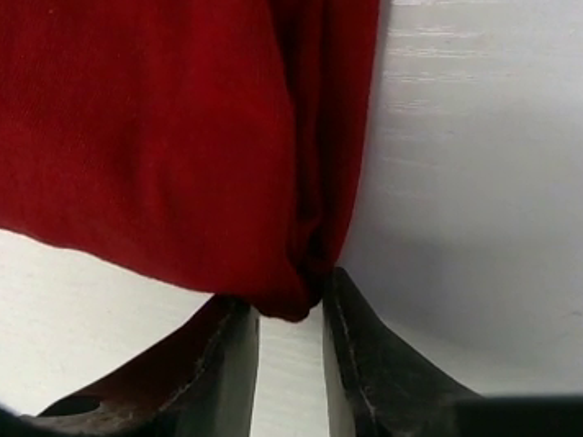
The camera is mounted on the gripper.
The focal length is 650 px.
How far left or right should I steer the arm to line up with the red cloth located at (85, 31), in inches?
Probably 1.8 inches to the left.
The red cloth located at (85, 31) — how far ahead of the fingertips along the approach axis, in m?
Approx. 0.042 meters.
